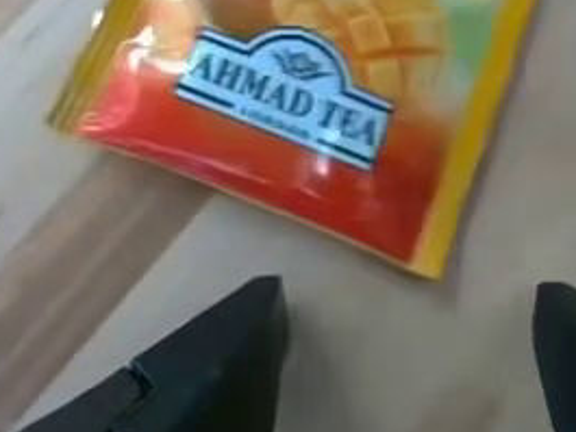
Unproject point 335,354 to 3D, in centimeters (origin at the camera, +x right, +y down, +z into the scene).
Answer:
(0.8, 2.1, 10.9)

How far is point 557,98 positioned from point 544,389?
0.048 m

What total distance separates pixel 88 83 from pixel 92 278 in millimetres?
31

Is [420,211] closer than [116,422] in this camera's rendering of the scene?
No

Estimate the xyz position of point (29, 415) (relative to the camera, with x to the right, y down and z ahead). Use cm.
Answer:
(-3.8, 3.0, 10.9)

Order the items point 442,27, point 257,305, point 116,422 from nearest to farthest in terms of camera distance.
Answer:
point 116,422
point 257,305
point 442,27

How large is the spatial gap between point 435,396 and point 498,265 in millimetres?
23

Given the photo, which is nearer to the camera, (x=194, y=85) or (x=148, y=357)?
(x=148, y=357)

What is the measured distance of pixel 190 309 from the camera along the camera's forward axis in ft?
0.364

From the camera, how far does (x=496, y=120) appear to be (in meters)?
0.114

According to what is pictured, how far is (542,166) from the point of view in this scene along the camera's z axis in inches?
4.45

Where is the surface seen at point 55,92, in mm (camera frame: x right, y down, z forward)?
(-37, -20, 116)

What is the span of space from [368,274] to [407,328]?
1.0cm

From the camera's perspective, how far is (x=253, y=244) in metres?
0.112

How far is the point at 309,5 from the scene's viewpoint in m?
0.114

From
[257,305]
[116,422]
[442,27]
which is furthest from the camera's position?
[442,27]

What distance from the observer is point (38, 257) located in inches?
4.43

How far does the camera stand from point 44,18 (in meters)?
0.118

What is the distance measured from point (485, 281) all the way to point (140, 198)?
56mm

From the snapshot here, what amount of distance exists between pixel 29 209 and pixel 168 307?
1.05 inches

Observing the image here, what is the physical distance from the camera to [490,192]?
11.2 cm

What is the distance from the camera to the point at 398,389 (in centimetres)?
10.8

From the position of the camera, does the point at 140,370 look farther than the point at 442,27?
No
